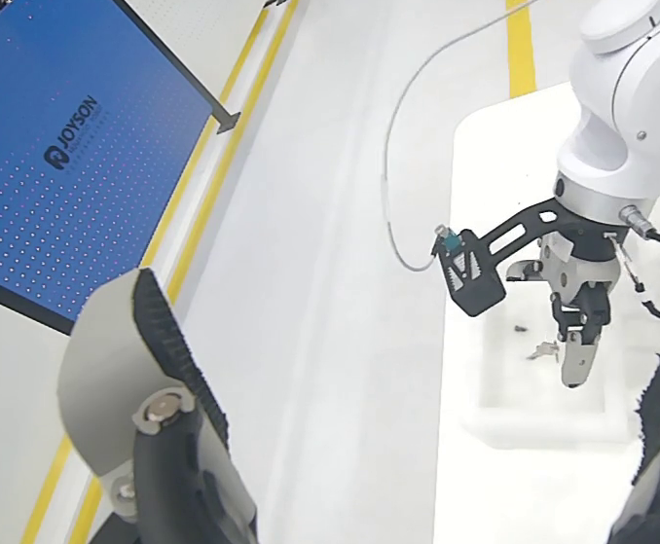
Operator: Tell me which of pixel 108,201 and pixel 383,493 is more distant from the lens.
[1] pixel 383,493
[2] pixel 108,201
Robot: 2
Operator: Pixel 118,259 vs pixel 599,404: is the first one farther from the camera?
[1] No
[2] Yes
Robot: 2
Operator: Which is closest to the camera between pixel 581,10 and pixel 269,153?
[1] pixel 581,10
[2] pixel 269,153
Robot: 1
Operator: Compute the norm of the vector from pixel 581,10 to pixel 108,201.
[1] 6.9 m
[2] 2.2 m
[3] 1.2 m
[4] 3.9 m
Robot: 2
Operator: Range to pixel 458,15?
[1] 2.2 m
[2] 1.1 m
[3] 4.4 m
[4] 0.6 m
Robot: 1
